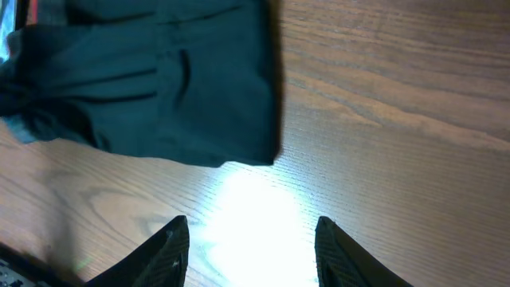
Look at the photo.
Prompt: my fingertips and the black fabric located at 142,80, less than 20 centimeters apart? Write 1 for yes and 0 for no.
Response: 0

